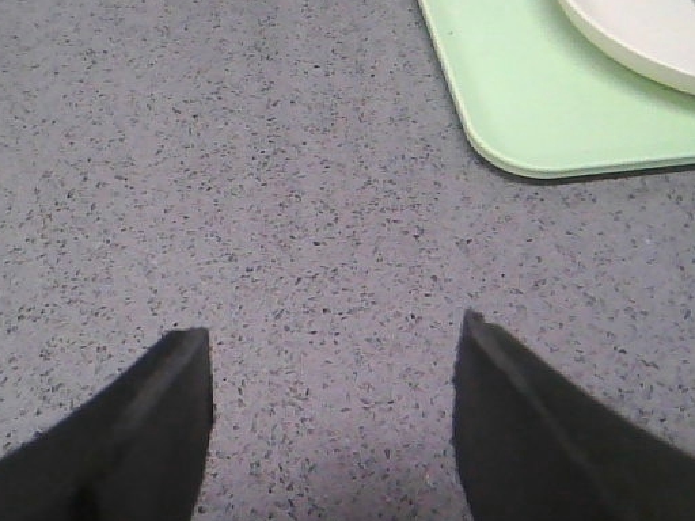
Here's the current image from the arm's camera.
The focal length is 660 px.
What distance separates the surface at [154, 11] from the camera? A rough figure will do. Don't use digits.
Three hundred eighty-three millimetres
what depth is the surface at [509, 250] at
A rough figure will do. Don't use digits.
Two hundred ninety-five millimetres
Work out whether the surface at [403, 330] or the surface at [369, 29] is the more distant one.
The surface at [369, 29]
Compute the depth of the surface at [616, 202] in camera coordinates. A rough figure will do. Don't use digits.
Three hundred twelve millimetres
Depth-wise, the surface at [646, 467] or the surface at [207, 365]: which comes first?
The surface at [646, 467]
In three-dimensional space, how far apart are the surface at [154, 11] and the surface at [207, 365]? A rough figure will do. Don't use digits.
Three hundred twenty-five millimetres
